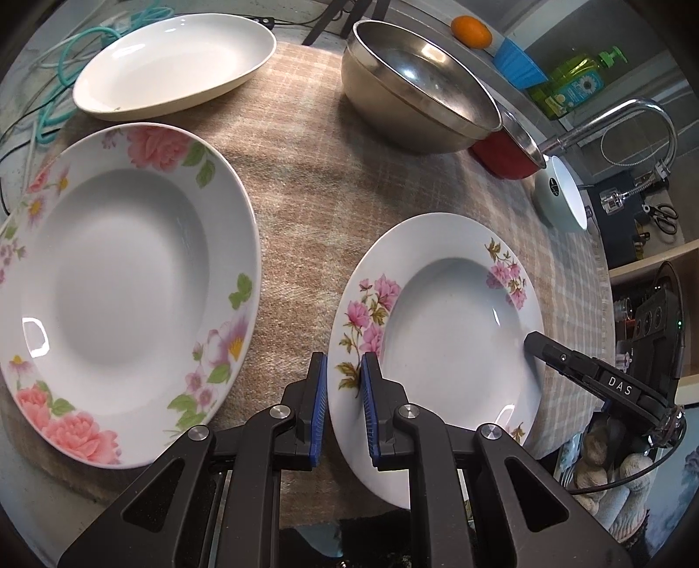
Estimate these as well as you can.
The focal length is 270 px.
Input: I'd like to know which is nearer the camera: the spot at <388, 315> or the spot at <373, 190>.
1) the spot at <388, 315> 2) the spot at <373, 190>
Output: 1
Input: How much distance separates the camera from the spot at <449, 407>?
1) 245 mm 2) 162 mm
Output: 2
Input: Which one's nearer, the spot at <415, 432> or the spot at <260, 181>?
1) the spot at <260, 181> 2) the spot at <415, 432>
Output: 2
Input: how far the spot at <449, 407> from the spot at <192, 271>
1) 178 mm 2) 289 mm 3) 109 mm 4) 471 mm
Output: 1
